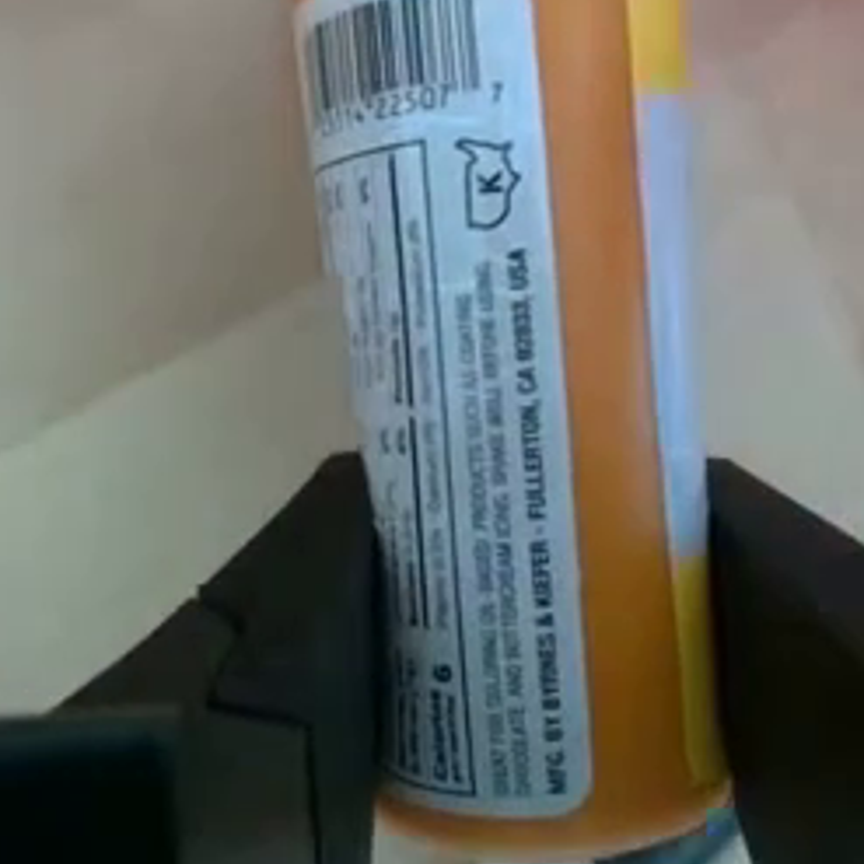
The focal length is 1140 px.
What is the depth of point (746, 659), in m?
0.085
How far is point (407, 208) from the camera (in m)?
0.085
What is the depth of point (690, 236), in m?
0.090
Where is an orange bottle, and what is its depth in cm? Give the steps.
Pixel: (498, 260)
Edges: (329, 269), (686, 249)
Size in the image = √((686 − 329)² + (269 − 249)²) = 358 px
True size ≈ 2.8 cm
Depth = focal length × true size ÷ size in the image = 1140 × 2.8 ÷ 358 = 8.9 cm
